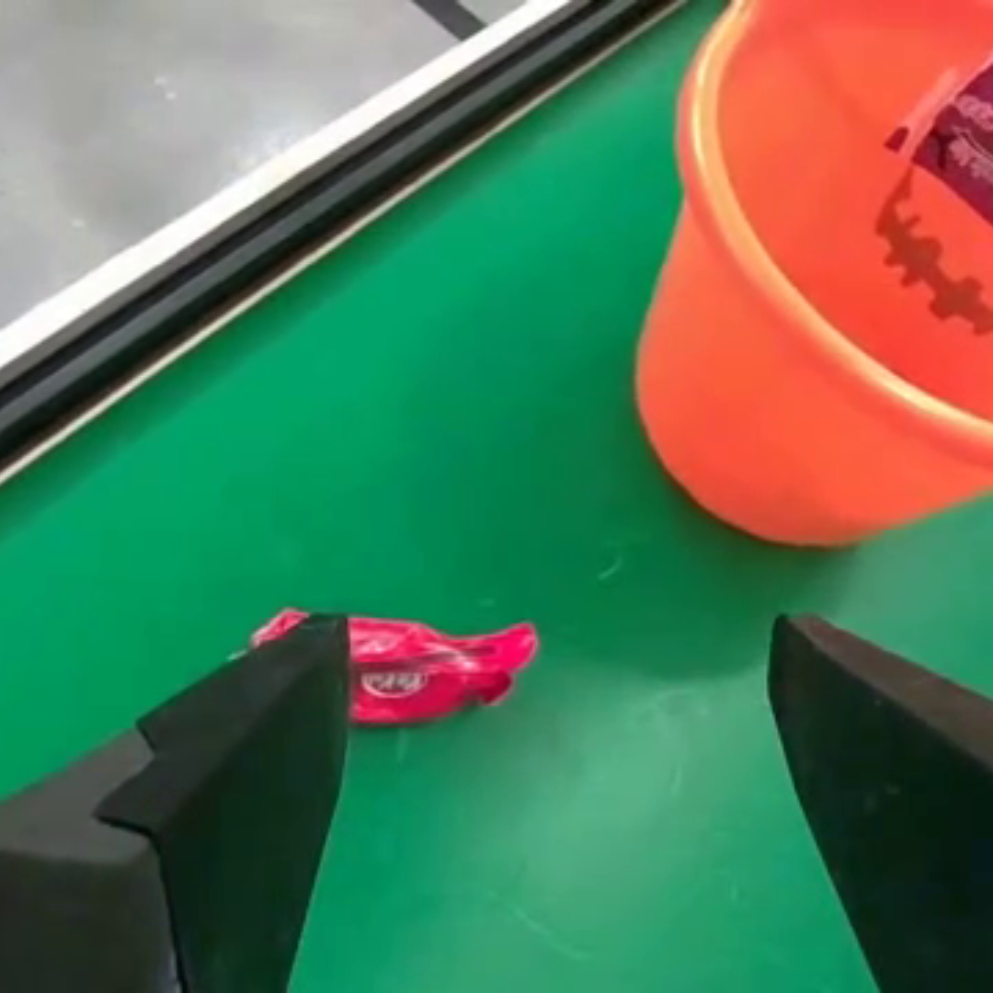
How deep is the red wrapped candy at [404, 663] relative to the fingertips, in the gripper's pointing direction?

Roughly 144 millimetres.

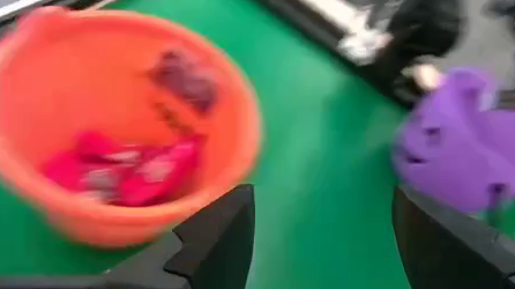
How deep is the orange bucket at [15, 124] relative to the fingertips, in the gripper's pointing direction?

Roughly 125 millimetres.

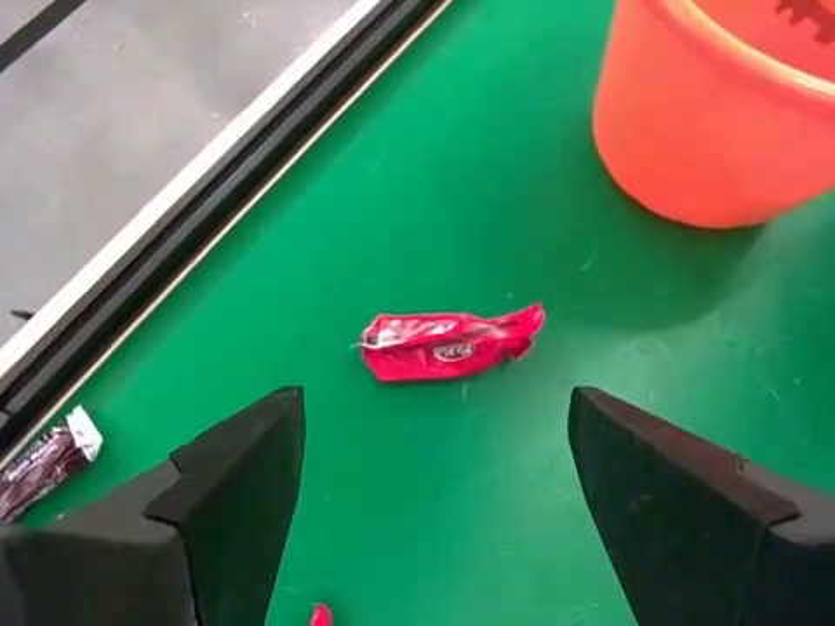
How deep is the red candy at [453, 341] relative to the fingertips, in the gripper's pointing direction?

Roughly 150 millimetres.

